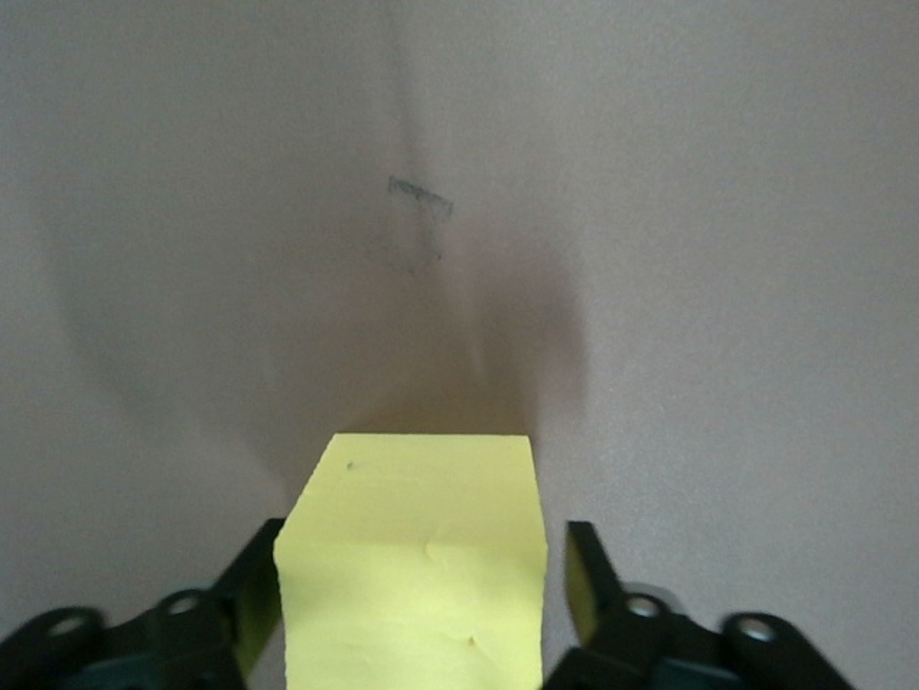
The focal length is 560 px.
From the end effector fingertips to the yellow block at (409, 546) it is 5.5 cm.
